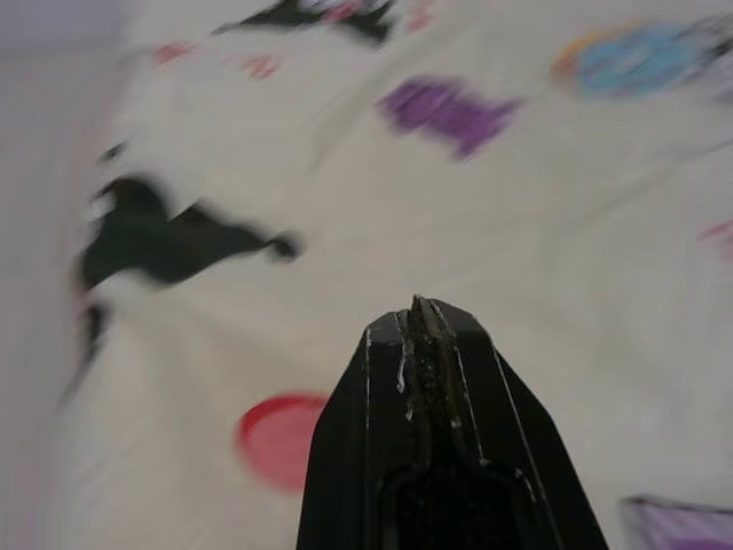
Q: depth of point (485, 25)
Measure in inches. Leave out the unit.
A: 18.7
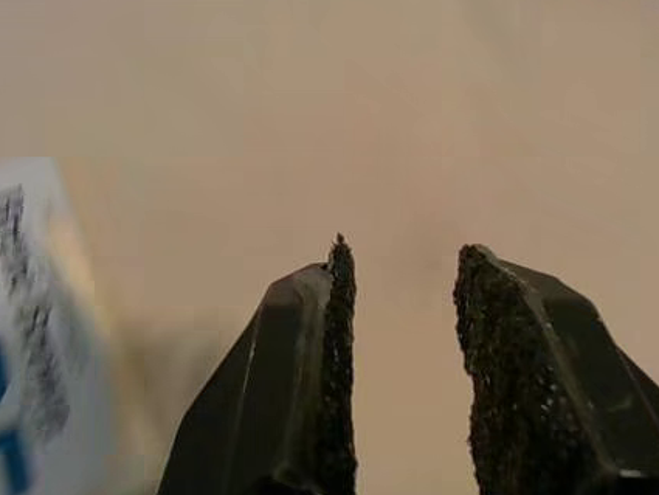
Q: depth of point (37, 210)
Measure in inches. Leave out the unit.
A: 9.3
